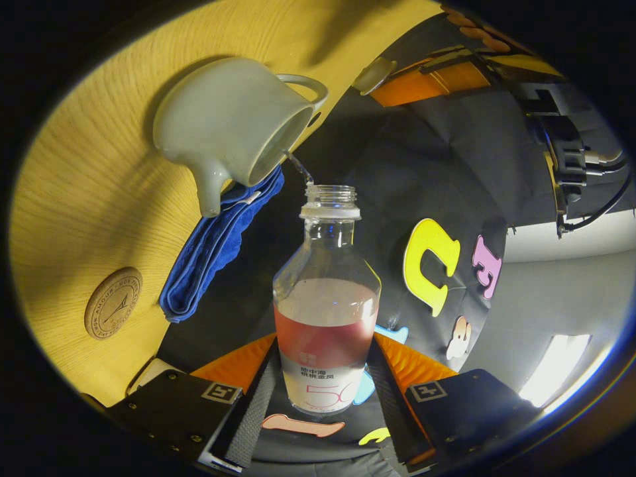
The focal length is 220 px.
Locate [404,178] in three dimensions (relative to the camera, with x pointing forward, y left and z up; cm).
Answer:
(58.1, -25.7, 20.5)

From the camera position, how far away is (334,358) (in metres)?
0.092

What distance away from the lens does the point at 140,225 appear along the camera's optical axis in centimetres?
12.1

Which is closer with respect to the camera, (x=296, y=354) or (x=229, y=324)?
(x=296, y=354)

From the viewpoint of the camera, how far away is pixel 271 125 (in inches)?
2.73

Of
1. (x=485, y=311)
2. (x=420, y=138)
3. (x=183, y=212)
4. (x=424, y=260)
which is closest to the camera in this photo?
(x=183, y=212)

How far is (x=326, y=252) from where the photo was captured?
0.102 metres

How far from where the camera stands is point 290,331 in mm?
95

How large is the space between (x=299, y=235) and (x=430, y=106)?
2.041ft

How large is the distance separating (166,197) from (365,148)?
1.746 ft

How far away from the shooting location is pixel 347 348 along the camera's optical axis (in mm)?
93

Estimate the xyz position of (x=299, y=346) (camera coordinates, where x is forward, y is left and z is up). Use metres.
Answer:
(0.094, 0.009, -0.061)

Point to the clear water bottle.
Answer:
(326, 291)

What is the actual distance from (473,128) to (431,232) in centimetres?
47.5

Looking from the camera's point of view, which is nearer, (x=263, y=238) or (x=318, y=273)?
(x=318, y=273)

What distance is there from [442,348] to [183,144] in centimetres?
107.1

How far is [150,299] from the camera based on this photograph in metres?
0.203

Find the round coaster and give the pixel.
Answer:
[112, 303]

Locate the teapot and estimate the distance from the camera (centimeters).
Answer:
(230,126), 6.7 centimeters

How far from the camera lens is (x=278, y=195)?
564 millimetres
